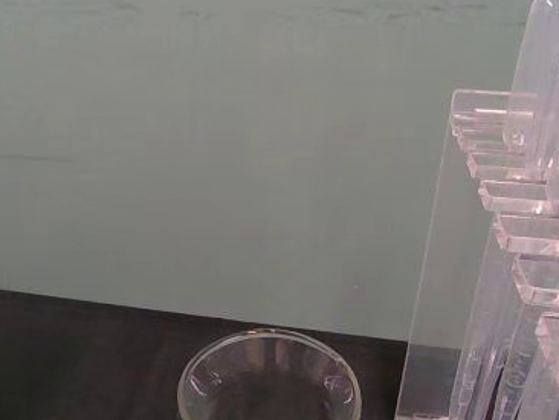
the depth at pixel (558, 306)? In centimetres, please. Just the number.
13.7
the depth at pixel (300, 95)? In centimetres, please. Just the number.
60.5
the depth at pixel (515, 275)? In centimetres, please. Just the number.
15.2
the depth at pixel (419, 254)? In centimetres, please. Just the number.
68.1
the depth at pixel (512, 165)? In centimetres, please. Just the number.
20.0
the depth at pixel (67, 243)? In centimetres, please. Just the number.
74.6
